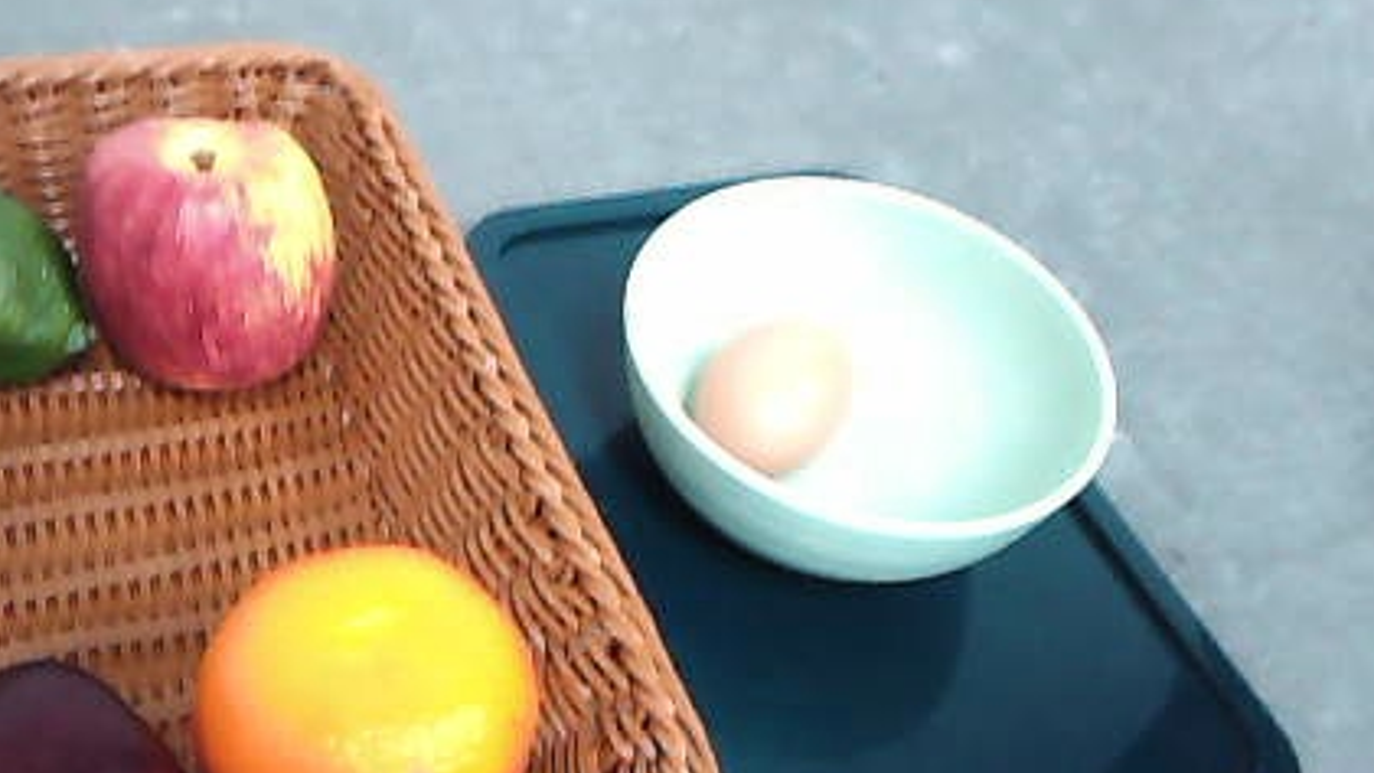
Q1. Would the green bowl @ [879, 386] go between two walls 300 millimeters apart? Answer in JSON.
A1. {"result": true}

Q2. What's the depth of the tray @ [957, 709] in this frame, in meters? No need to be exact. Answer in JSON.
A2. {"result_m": 0.41}

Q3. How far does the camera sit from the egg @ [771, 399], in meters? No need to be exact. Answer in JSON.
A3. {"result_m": 0.45}

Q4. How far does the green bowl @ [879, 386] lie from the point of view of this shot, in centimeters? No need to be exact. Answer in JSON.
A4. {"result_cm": 47}

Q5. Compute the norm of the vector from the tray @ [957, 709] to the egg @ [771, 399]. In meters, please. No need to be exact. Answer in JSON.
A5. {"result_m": 0.10}

